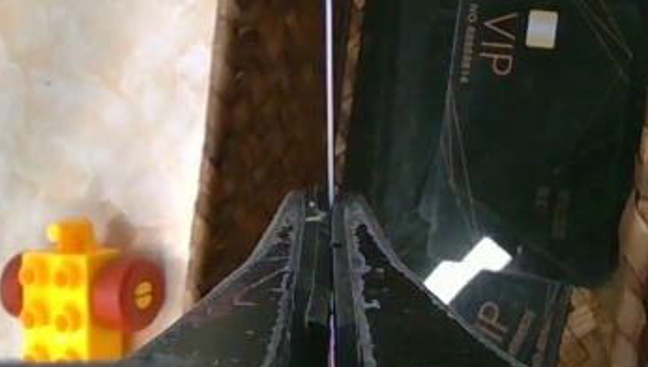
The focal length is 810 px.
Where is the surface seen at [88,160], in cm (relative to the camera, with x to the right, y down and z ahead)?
(-9.6, -1.0, 33.6)

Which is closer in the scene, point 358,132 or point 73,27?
point 358,132

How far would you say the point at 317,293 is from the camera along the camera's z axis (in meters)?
0.101

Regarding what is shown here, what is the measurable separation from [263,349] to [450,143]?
186 millimetres

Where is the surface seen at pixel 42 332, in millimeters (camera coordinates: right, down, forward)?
(-105, 55, 314)

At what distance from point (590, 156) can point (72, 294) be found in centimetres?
19.1

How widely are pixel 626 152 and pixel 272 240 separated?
152 mm

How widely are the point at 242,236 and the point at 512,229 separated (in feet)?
0.272

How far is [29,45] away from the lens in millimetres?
347

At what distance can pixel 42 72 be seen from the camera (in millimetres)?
345

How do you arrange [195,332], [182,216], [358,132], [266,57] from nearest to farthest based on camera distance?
1. [195,332]
2. [266,57]
3. [358,132]
4. [182,216]

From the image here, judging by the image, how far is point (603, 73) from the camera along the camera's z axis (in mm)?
234

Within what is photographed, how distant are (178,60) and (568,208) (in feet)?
0.515

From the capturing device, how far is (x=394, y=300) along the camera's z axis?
95mm

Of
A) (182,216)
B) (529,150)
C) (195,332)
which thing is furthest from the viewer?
(182,216)

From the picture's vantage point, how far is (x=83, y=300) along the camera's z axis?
0.304m

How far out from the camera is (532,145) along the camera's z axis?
246mm

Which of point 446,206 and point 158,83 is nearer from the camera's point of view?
point 446,206

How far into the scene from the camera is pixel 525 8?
0.244 metres

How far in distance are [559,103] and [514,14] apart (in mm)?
31

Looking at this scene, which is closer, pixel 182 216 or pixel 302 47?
pixel 302 47

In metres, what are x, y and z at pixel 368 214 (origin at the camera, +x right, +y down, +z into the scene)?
(0.007, 0.005, 0.130)

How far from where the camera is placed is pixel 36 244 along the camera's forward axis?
0.351 meters
